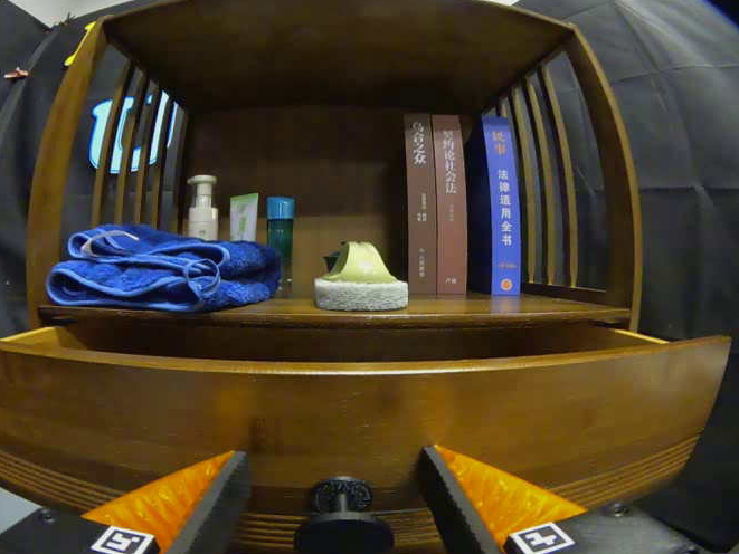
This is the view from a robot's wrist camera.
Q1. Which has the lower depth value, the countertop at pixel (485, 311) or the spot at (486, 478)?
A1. spot at (486, 478)

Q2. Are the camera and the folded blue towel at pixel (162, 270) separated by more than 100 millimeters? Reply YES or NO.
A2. YES.

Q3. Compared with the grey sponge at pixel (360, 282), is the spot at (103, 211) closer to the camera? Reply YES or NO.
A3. NO.

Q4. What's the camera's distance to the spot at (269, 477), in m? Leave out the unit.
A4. 0.129

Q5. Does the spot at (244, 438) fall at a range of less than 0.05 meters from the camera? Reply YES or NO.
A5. NO.

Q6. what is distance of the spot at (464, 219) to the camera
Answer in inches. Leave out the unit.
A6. 17.6

